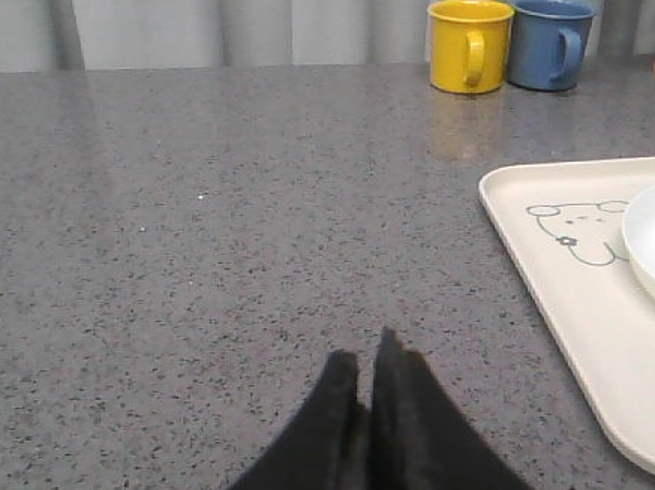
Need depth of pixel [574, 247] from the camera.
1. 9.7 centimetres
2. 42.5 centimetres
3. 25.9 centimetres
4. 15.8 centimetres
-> 2
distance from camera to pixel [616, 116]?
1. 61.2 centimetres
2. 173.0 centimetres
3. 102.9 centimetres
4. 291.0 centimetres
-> 1
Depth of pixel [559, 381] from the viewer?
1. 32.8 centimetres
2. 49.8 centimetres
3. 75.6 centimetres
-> 1
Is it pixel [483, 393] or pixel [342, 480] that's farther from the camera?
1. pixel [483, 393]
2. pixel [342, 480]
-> 1
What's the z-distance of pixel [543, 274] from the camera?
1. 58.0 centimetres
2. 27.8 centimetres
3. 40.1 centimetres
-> 3
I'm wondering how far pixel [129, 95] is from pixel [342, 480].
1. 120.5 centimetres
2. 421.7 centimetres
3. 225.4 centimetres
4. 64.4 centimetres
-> 4
